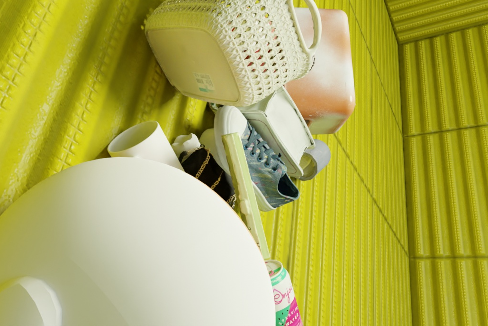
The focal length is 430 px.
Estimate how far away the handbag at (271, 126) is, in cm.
83.0
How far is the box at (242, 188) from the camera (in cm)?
60.0
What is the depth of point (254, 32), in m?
0.846
